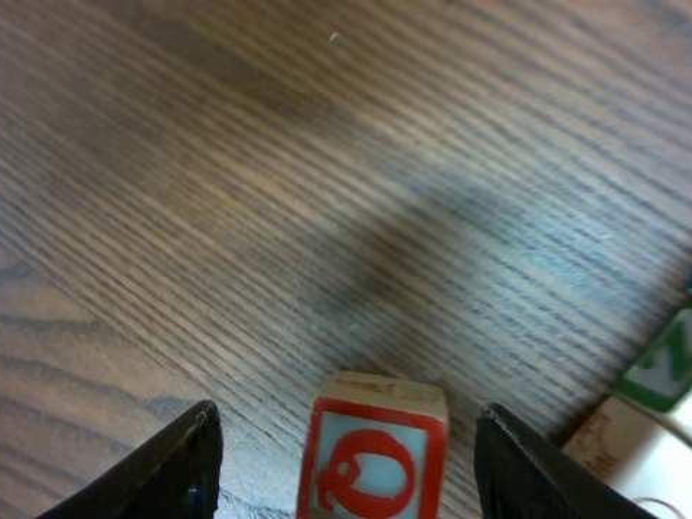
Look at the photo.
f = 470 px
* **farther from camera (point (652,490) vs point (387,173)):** point (387,173)
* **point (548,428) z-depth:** 0.121 metres
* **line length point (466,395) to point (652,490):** 0.045 metres
